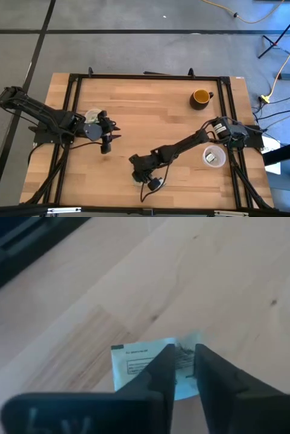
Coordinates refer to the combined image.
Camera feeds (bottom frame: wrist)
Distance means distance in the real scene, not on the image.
Going straight from the spot at pixel (126, 233) to the spot at pixel (199, 251) covers 5cm.
The spot at pixel (249, 320) and the spot at pixel (126, 233) differ in depth, and the closer of them is the spot at pixel (249, 320).
Measured point to point, the spot at pixel (132, 330) and the spot at pixel (67, 424) are 8cm apart.
The spot at pixel (132, 330) lies at roughly 11cm from the camera.
The spot at pixel (199, 251) is farther from the camera than the spot at pixel (67, 424) by 9cm.
